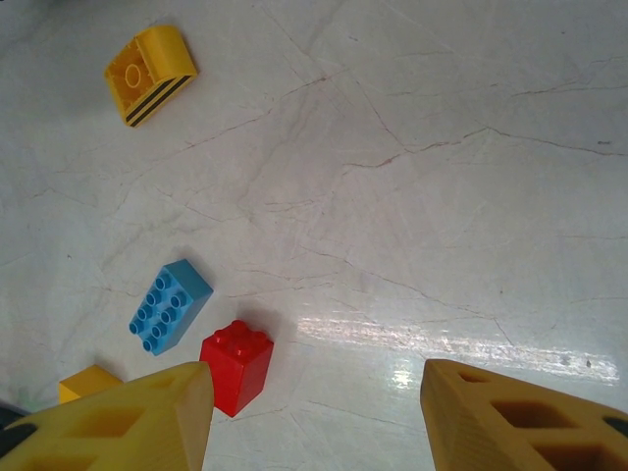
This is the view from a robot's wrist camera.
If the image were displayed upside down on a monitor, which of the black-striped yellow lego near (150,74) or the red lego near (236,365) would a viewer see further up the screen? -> The red lego.
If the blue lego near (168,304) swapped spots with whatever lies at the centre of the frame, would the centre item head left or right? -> Left.
